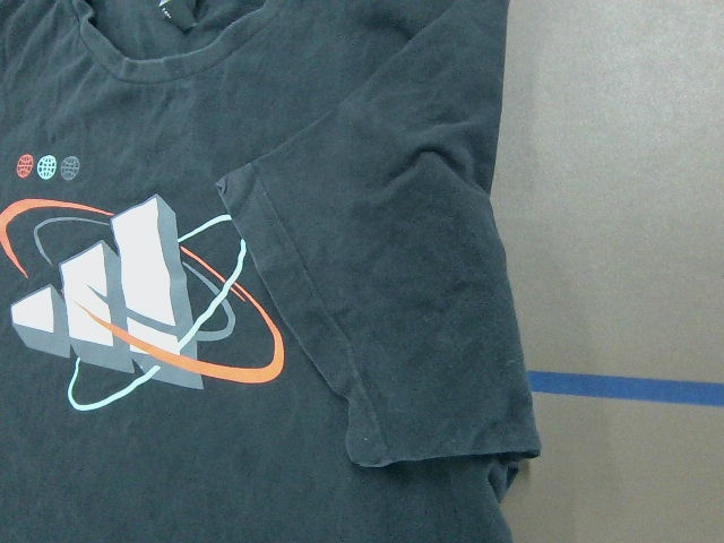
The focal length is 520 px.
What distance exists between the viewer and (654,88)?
25.4cm

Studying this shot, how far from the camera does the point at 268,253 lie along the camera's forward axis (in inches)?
11.48

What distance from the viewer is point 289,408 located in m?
0.281

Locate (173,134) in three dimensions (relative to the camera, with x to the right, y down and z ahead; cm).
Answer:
(-12.3, -8.8, 33.8)

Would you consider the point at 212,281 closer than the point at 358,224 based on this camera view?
No

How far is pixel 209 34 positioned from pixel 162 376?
22.3 cm

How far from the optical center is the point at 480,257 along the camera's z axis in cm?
23.8

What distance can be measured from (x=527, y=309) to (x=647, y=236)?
64mm

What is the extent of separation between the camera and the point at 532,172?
10.44 inches

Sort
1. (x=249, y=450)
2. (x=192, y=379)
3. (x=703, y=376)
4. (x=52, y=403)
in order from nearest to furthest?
(x=703, y=376) → (x=249, y=450) → (x=192, y=379) → (x=52, y=403)

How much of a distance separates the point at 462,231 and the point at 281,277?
102 millimetres

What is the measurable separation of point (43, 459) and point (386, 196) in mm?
274

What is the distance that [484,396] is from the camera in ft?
0.743

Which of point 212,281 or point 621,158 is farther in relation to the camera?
point 212,281

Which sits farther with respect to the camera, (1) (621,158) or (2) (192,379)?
(2) (192,379)

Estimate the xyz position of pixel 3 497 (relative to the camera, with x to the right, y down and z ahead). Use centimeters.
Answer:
(-23.1, 14.6, 33.4)

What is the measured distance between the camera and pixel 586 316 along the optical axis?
0.246m

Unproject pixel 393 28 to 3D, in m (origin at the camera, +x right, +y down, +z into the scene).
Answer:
(0.017, -0.138, 0.299)

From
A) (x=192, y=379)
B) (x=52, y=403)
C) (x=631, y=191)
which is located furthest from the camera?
(x=52, y=403)

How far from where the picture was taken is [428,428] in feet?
0.768

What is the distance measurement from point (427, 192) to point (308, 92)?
10.9 centimetres

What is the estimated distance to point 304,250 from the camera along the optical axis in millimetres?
285

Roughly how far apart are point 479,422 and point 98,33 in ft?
1.192
